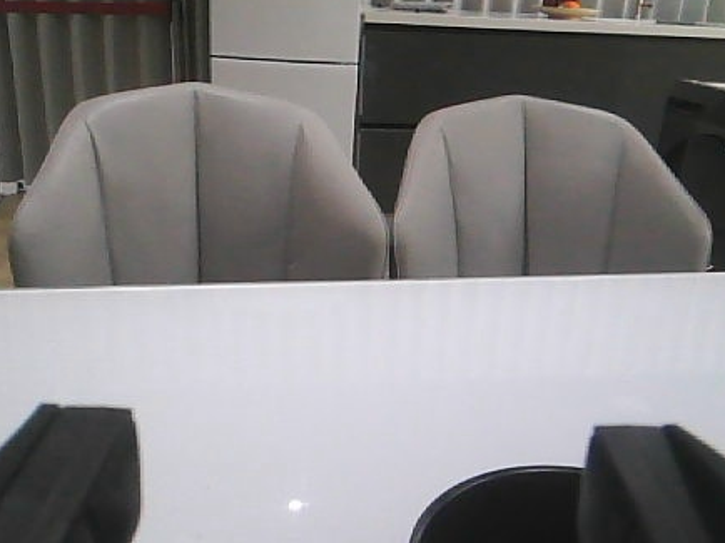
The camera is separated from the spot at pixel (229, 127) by 46.0in.
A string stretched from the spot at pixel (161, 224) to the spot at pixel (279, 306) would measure 14.3in.
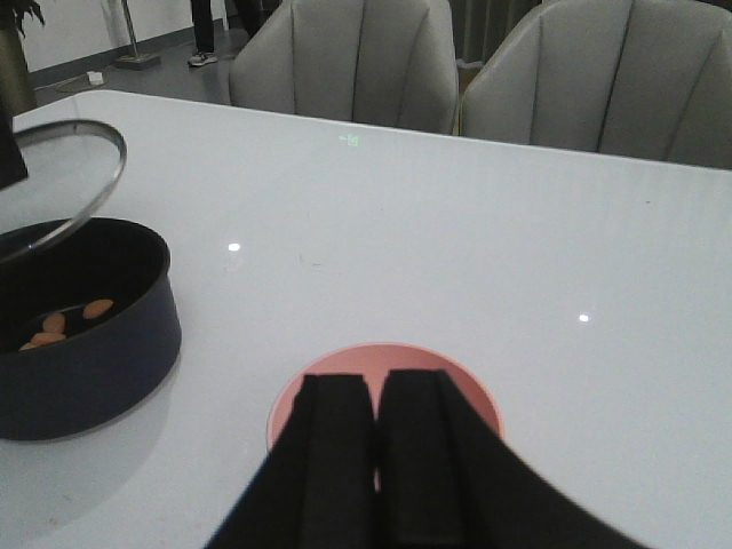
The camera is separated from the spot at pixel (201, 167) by 30.6in.
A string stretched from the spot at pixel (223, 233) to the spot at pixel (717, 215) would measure 21.8in.
